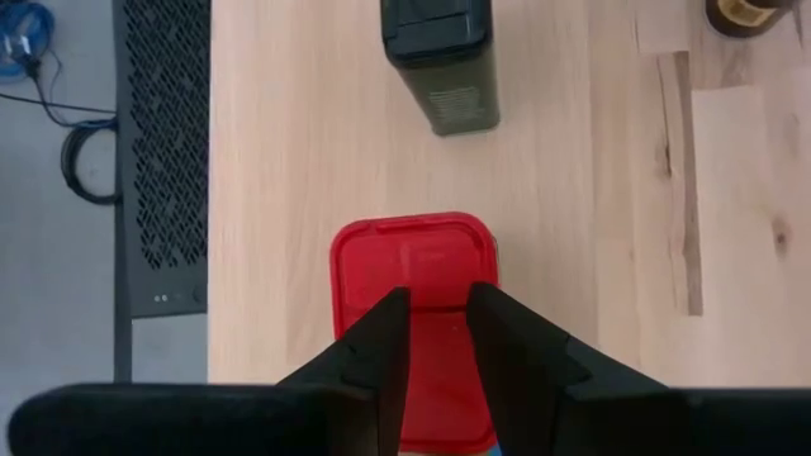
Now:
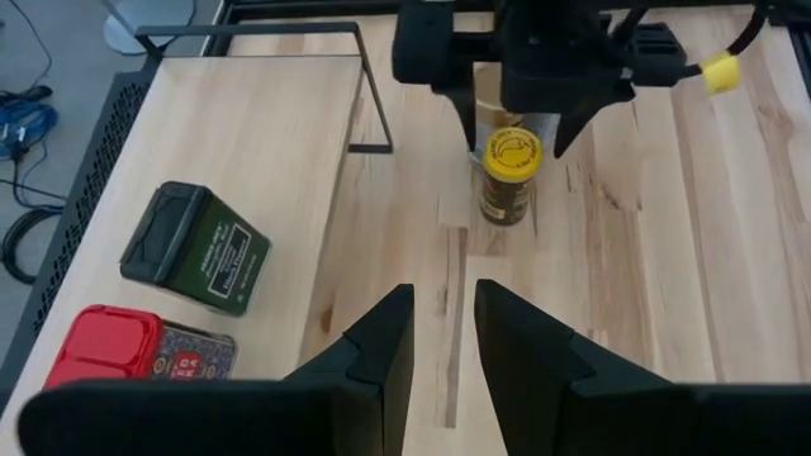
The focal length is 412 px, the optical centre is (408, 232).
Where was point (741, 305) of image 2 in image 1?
out of view
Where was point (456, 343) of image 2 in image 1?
[691, 213]
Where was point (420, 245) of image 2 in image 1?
[618, 87]
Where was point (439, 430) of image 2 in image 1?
[682, 318]
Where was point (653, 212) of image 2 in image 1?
out of view
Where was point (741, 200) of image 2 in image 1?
out of view
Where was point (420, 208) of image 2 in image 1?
[609, 34]
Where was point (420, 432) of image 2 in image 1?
[656, 324]
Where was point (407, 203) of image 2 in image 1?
[588, 30]
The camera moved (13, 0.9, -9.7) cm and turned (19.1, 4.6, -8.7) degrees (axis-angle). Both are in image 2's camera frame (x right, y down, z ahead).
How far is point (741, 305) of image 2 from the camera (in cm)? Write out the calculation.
Match in image 1: out of view, so can't triangulate
Depth ≈ 37.6 cm
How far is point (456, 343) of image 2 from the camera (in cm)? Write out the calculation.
Match in image 1: (691, 213)
Lens distortion: small
Without the rotation = (691, 213) rotated by (-19.1, -4.6, 8.7) degrees = (648, 393)
Parallax in x = 648 - 456 = 192 px
Pixels from centre = 648 - 408 = 240 px
Depth = (focal length * move right - pixels from centre * move ahead) / parallax = (412 * 13 - 240 * (-9.7)) / 192 = (5356 - (-2328)) / 192 = 7684 / 192 = 40.0 cm
